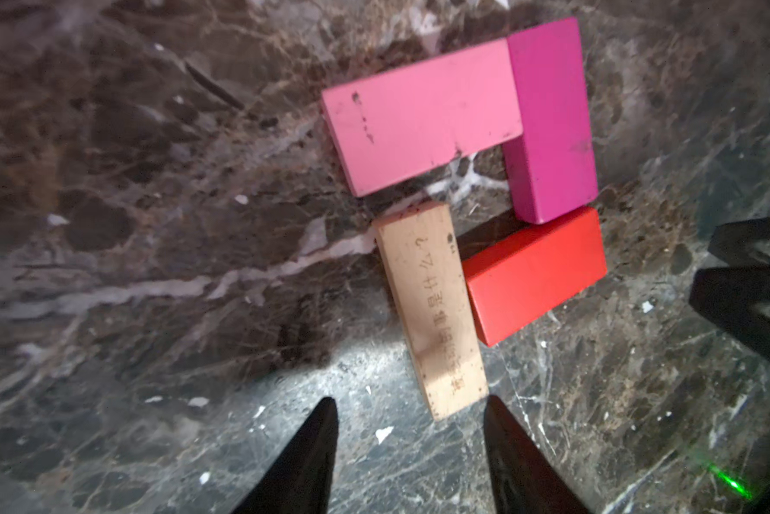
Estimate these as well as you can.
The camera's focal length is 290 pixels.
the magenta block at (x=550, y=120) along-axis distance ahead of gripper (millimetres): 47
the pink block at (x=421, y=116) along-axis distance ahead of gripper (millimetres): 33
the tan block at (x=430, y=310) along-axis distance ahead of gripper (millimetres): 20
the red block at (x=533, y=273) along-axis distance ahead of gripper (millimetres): 33
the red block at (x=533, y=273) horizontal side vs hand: right
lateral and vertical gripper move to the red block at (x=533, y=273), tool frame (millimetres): 49 to the right / 29 up
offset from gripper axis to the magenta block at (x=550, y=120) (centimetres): 5.0 to the right / 7.9 up
